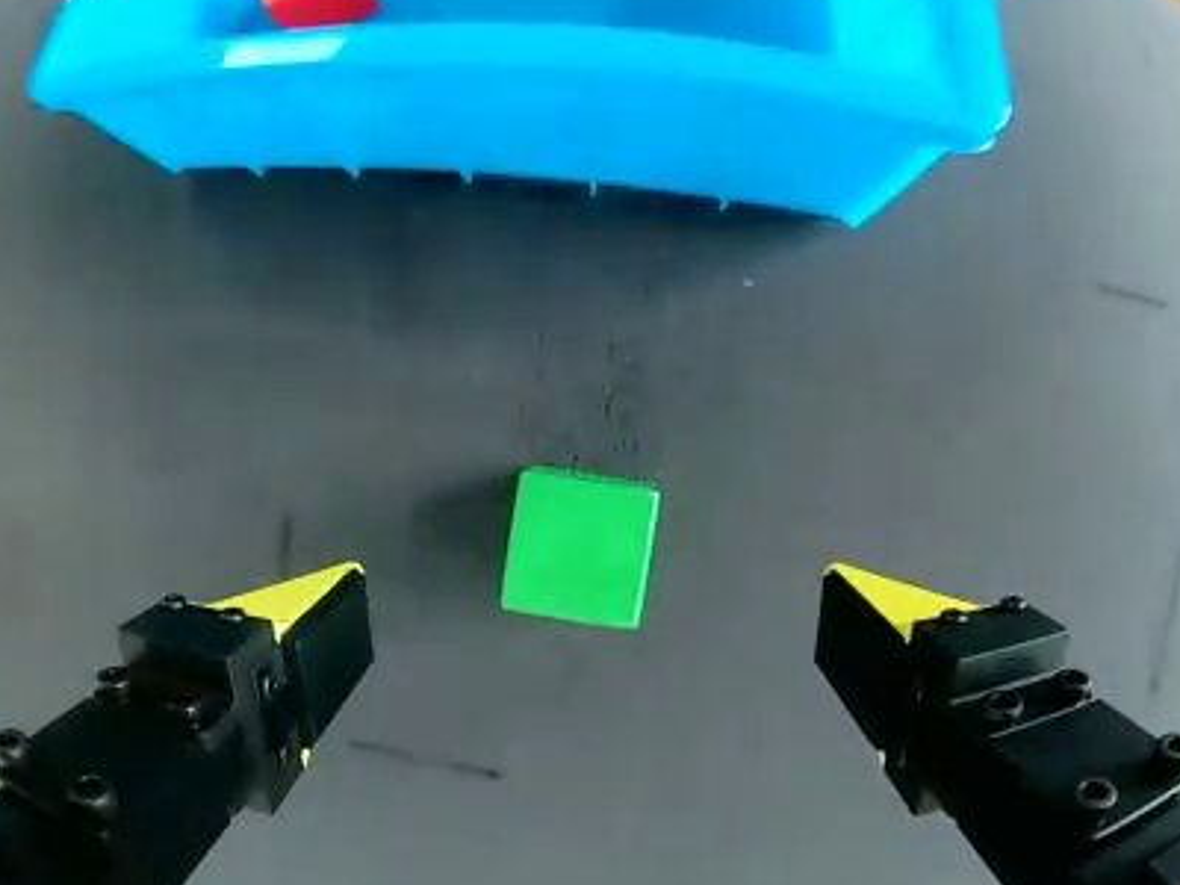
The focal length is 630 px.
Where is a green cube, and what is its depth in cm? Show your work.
Pixel: (579, 550)
Opposite edges: (512, 537), (649, 559)
Size in the image = sqrt((649 - 512)^2 + (559 - 537)^2) = 139 px
Real size: about 2.8 cm
Depth = focal length * real size / size in the image = 630 * 2.8 / 139 = 12.7 cm
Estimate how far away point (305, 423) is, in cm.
15.6
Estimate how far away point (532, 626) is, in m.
0.149
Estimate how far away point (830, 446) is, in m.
0.155
